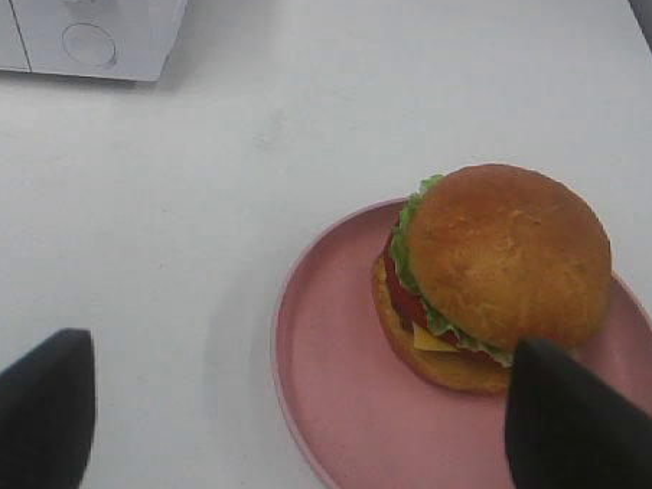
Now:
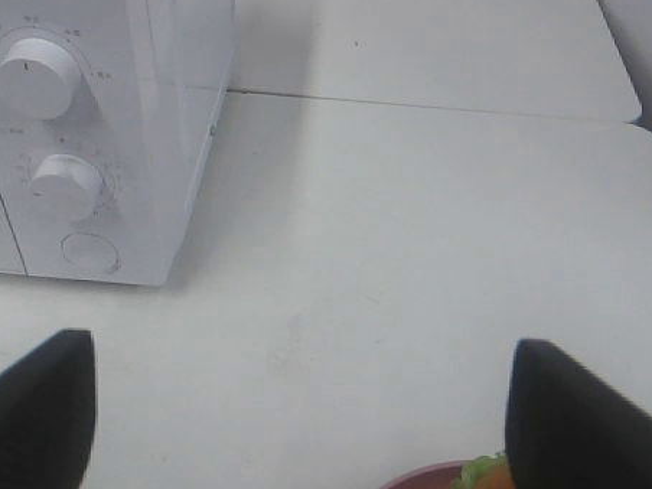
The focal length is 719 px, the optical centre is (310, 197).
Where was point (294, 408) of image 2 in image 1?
[277, 176]
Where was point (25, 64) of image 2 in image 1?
out of view
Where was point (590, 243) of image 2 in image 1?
[545, 55]
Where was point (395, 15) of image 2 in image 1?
out of view
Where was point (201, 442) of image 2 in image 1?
[194, 199]
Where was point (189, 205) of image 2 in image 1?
[178, 18]
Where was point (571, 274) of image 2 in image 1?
[526, 78]
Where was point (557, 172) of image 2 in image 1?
[518, 1]
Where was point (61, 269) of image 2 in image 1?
[62, 65]
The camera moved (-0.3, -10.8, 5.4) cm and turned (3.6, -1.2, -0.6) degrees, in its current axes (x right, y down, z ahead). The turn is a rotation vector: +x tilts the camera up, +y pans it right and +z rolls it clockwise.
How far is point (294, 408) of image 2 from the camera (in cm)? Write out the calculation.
Same point in image 1: (277, 176)
Lens distortion: small
Corrected for the turn = (277, 176) rotated by (-3.6, 1.2, 0.6) degrees = (292, 221)
Shift in y = 221 − 408 = -187 px
Pixels from centre = 221 − 197 = 24 px
Depth = (focal length × move down − pixels from centre × move ahead) ÷ shift = (719 × (-10.8) − 24 × 5.4) ÷ (-187) = (-7765.2 − 129.6) ÷ (-187) = -7894.8 ÷ (-187) = 42.2 cm
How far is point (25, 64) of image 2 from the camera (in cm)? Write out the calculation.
Same point in image 1: out of view, so can't triangulate
Depth by eye ≈ 34.1 cm
